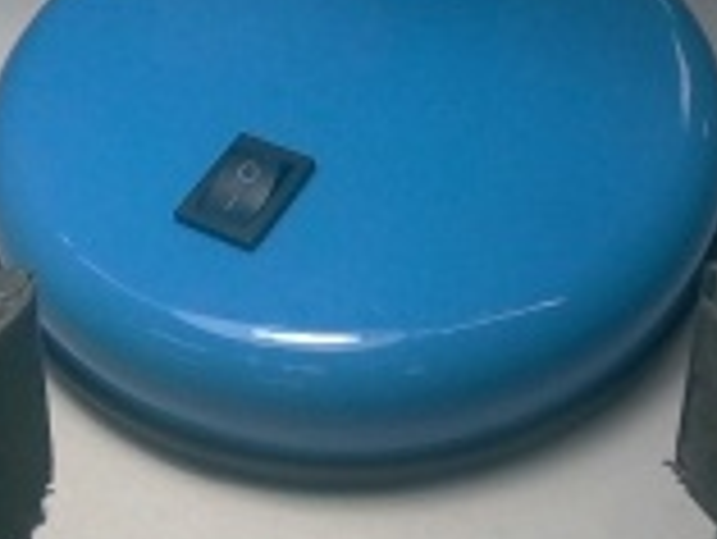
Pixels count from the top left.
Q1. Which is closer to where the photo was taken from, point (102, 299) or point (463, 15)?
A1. point (102, 299)

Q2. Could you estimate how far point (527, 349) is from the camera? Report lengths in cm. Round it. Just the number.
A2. 15

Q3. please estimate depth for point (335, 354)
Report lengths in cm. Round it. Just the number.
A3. 15

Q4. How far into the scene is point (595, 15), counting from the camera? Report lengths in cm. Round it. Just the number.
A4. 19

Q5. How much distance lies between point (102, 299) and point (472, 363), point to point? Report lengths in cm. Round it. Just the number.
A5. 6

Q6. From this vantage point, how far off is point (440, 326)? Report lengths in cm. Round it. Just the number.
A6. 15

